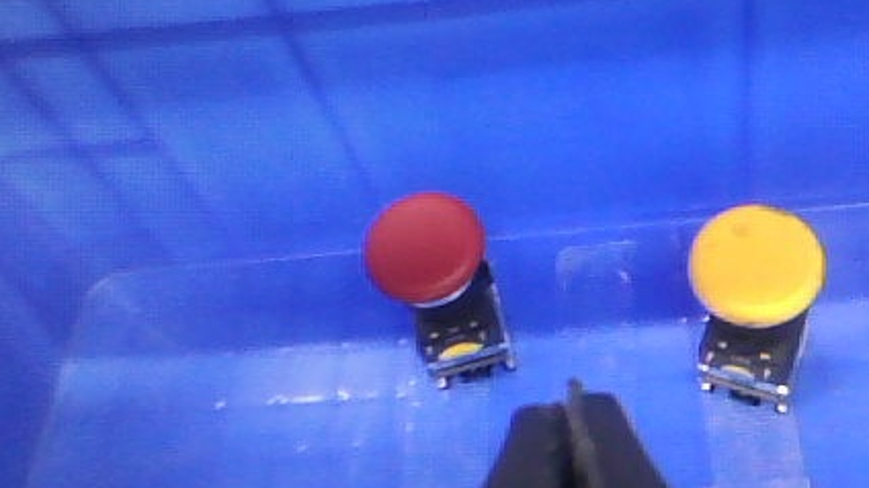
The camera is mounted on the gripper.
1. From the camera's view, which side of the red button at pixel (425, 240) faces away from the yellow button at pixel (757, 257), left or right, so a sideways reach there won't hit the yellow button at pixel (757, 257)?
left
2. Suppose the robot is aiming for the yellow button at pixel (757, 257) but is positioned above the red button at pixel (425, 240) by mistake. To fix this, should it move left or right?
right
